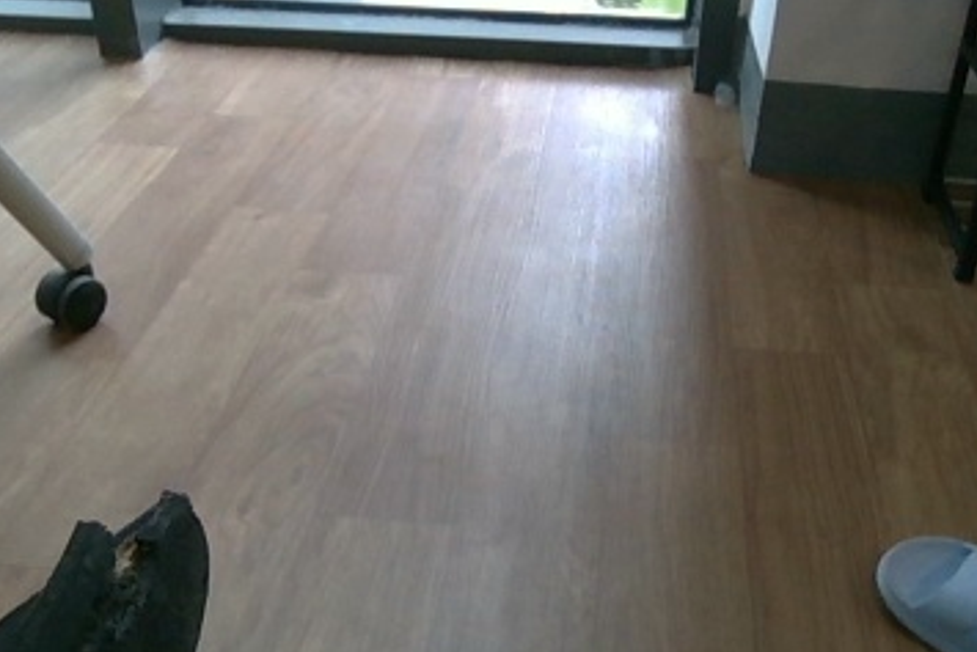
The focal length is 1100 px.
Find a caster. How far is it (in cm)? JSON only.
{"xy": [70, 295], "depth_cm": 97.8}
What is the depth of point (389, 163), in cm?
129.8
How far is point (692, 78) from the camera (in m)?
1.511
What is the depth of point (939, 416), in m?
0.898
